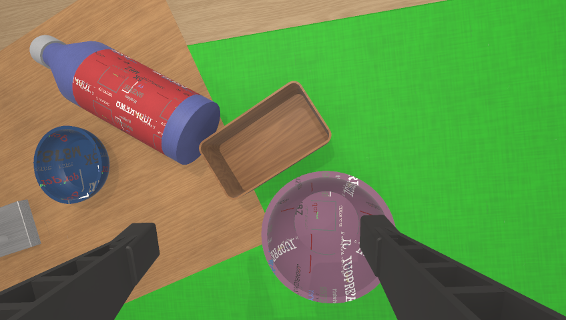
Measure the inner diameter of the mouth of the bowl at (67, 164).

0.073m

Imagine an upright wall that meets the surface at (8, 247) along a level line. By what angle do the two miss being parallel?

90 degrees

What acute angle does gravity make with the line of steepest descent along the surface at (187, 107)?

55 degrees

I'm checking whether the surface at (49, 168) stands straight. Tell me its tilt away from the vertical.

25 degrees

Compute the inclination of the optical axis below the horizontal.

81 degrees

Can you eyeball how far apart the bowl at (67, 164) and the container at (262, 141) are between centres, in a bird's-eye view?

0.211m

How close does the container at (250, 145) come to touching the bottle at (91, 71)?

0.009m

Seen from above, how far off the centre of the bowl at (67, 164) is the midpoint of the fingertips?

0.235m

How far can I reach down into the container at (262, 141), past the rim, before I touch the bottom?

0.043m

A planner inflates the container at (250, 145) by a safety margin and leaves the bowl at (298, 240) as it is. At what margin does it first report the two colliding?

0.011m

